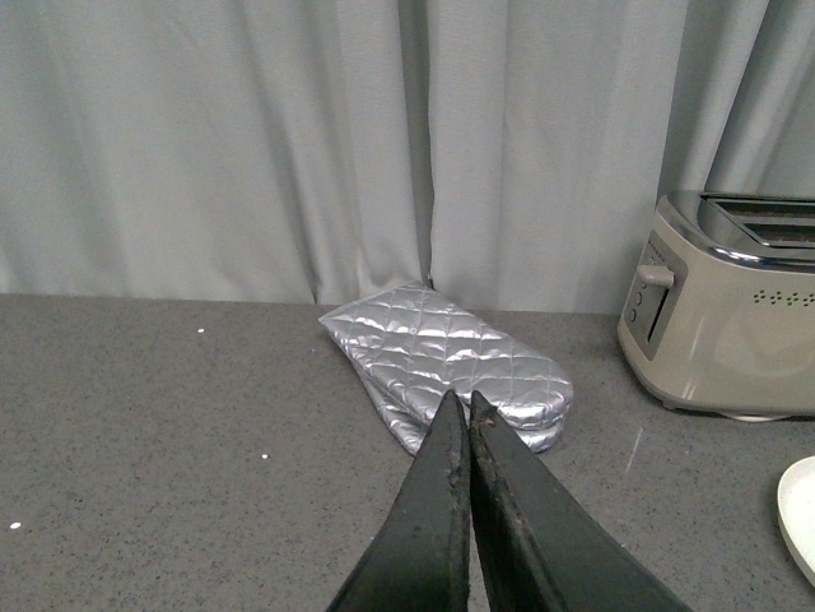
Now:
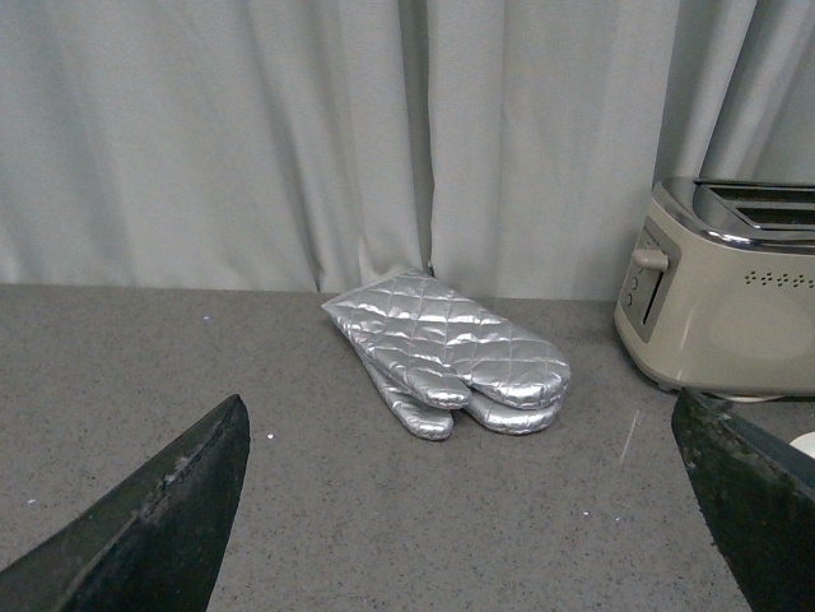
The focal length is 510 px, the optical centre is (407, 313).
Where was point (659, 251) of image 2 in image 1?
[664, 267]
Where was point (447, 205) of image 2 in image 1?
[447, 218]
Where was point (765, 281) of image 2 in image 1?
[775, 300]
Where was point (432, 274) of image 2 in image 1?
[431, 287]
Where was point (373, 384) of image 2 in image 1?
[371, 401]
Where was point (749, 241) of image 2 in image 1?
[757, 259]
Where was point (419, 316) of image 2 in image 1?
[418, 331]
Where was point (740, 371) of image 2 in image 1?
[747, 391]
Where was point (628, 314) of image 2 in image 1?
[632, 330]
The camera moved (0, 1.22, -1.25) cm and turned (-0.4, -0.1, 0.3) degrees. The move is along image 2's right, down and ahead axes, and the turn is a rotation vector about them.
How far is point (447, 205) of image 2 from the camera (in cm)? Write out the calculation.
Same point in image 1: (447, 218)
Lens distortion: small
Corrected for the turn = (447, 218) rotated by (0.4, 0.1, -0.3) degrees = (447, 214)
Shift in y = 214 - 205 = 9 px, too small to triangulate
Estimated depth ≈ 59.8 cm
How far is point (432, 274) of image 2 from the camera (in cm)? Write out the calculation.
Same point in image 1: (431, 287)
Lens distortion: small
Corrected for the turn = (431, 287) rotated by (0.4, 0.1, -0.3) degrees = (432, 283)
Shift in y = 283 - 274 = 9 px, too small to triangulate
Estimated depth ≈ 67.6 cm
